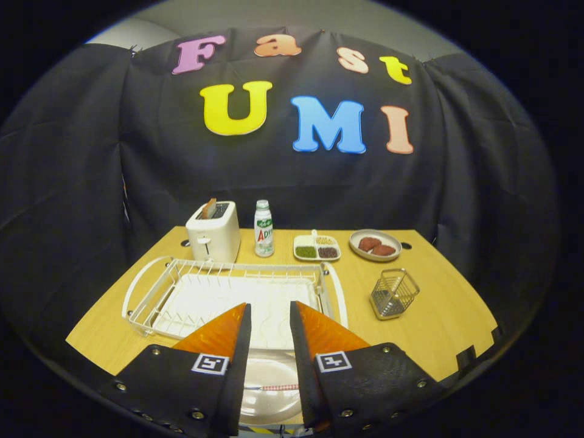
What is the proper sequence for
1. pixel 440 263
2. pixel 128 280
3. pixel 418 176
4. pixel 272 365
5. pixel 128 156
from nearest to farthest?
pixel 272 365 → pixel 128 280 → pixel 440 263 → pixel 128 156 → pixel 418 176

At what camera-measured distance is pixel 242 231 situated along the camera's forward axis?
0.81 meters

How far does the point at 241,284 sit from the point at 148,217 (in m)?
0.70

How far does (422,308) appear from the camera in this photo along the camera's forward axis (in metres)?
0.36

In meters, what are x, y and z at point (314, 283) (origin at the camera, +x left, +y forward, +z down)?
(-0.060, 0.483, 0.188)

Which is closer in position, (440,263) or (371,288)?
(371,288)

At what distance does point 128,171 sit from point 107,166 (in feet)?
0.42

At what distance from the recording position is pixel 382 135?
0.86m

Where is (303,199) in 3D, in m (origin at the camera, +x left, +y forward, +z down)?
(-0.056, 0.913, -0.104)

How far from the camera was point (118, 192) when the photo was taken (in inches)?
27.36

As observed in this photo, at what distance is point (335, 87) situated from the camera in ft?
2.48

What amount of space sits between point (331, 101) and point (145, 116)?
89.6cm

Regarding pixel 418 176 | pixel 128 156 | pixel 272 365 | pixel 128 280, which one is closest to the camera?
pixel 272 365

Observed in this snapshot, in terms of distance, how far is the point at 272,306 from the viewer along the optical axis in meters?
0.40

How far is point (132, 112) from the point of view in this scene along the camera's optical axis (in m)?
0.61

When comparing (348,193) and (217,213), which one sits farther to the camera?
(348,193)

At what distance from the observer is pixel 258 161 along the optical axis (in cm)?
82.5

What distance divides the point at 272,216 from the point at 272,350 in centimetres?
71.2

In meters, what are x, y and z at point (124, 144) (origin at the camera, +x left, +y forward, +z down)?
(0.812, 0.656, -0.446)

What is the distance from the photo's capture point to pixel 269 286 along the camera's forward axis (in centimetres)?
46.9

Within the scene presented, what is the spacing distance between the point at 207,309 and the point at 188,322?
2.38 inches

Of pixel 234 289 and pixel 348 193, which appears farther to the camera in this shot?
pixel 348 193

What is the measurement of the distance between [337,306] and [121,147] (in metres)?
1.17
